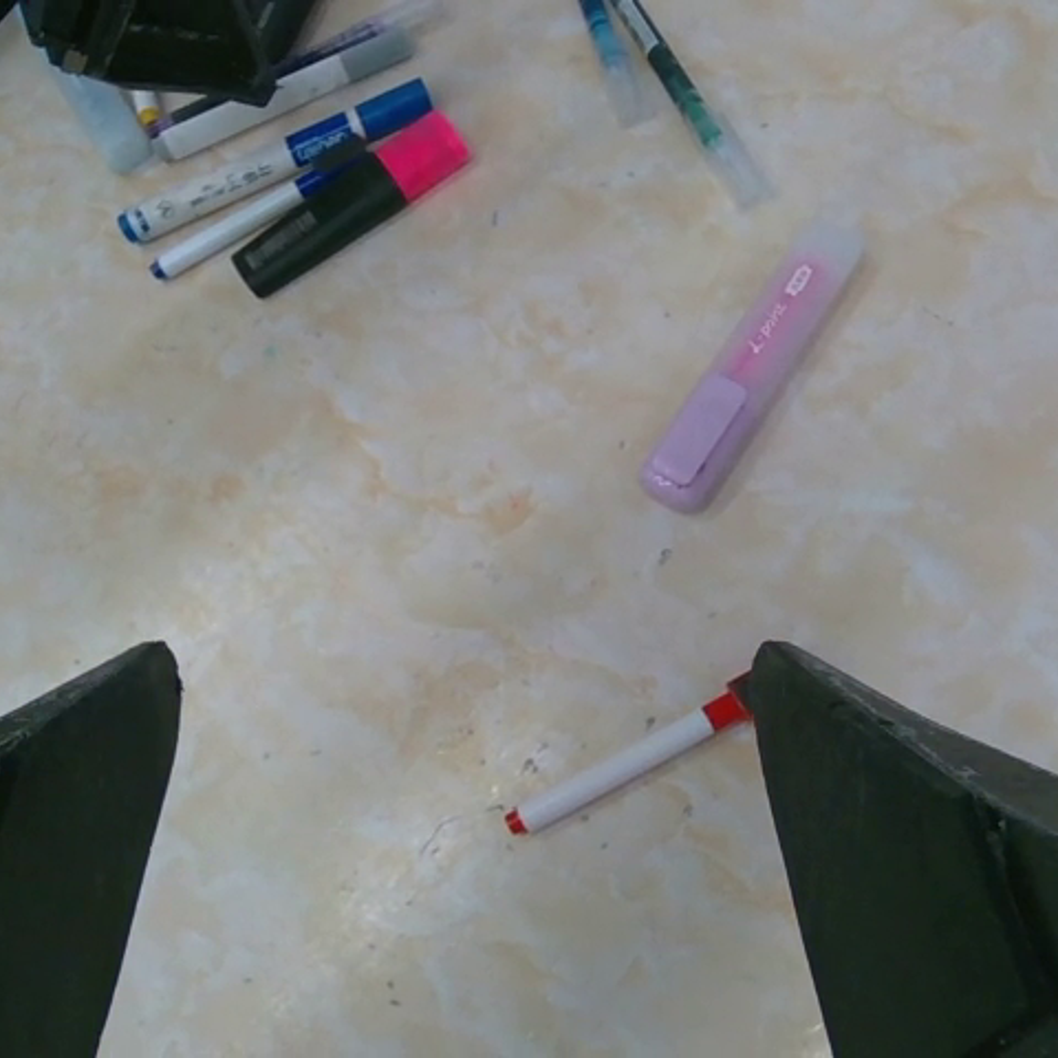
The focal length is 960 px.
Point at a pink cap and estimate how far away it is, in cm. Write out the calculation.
Position in the image: (428, 153)
Endpoints: (391, 178), (455, 131)
Size in pixels = sqrt((455 - 391)^2 + (178 - 131)^2) = 79 px
True size ≈ 3.2 cm
Distance from the camera = focal length * true size / size in pixels = 960 * 3.2 / 79 = 38.9 cm
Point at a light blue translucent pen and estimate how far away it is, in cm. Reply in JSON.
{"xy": [616, 60], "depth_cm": 39.1}
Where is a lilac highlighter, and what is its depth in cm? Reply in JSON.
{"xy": [726, 406], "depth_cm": 32.0}
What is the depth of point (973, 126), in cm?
35.4
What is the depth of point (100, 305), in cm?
41.2
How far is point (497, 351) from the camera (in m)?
0.364
